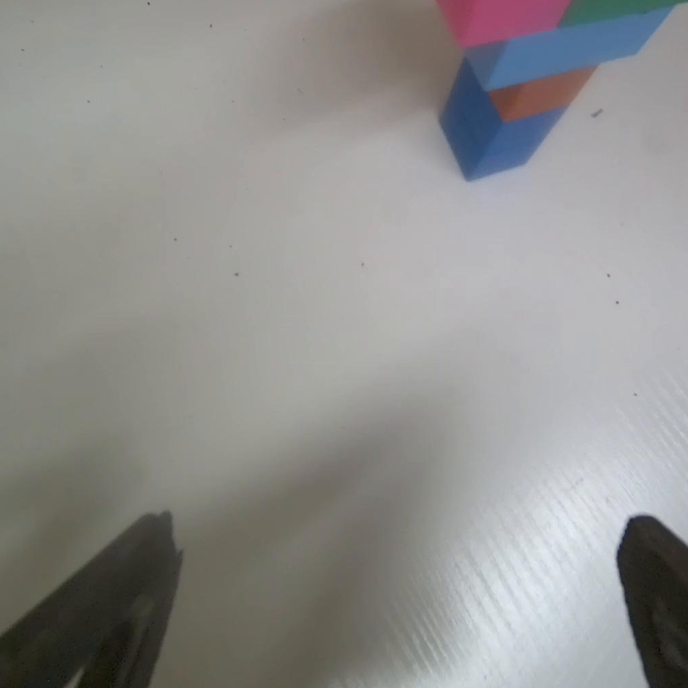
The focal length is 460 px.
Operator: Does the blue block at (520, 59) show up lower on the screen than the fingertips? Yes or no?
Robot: No.
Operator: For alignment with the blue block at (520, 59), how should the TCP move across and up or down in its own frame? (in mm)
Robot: The sideways and vertical offset from the gripper's axis to the blue block at (520, 59) is 35 millimetres to the right and 82 millimetres up.
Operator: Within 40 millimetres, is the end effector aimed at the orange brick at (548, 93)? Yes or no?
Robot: no
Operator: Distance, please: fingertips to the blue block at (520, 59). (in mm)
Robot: Measured at the fingertips, my distance to the blue block at (520, 59) is 120 millimetres.
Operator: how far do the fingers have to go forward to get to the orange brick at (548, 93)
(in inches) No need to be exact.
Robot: Looking down the gripper's axis, the fingertips are behind the orange brick at (548, 93) by 4 inches.
